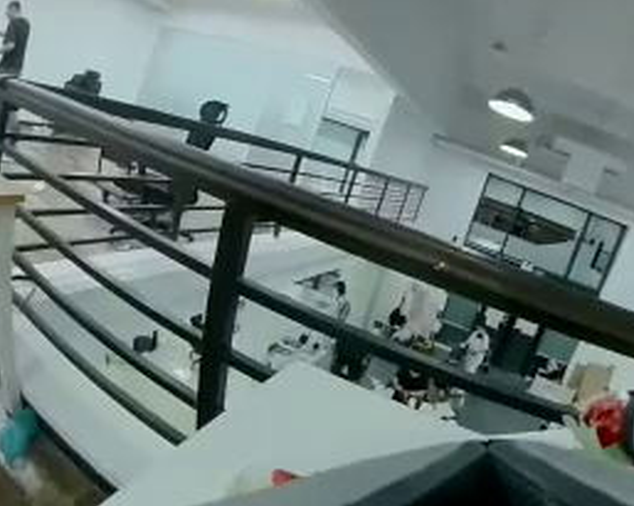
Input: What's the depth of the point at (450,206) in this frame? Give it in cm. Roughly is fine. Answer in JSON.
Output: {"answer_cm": 752}
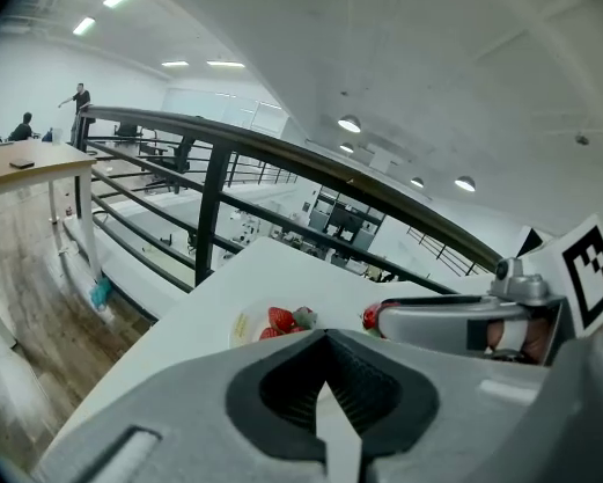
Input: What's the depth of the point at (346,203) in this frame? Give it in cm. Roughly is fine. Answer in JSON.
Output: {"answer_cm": 762}
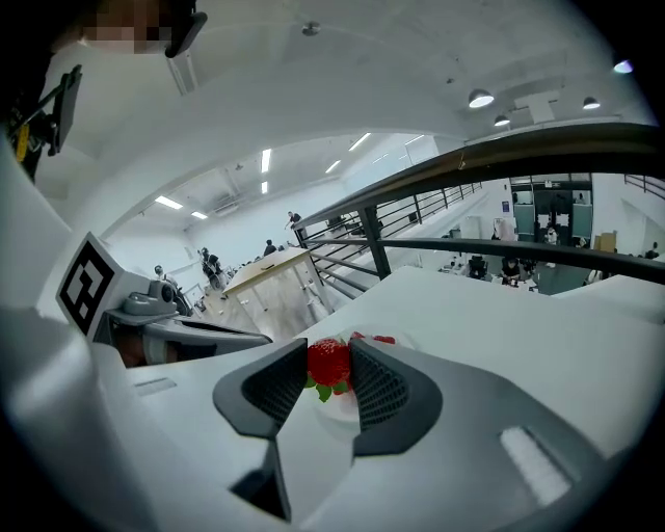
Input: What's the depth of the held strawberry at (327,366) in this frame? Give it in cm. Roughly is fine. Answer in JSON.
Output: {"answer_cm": 10}
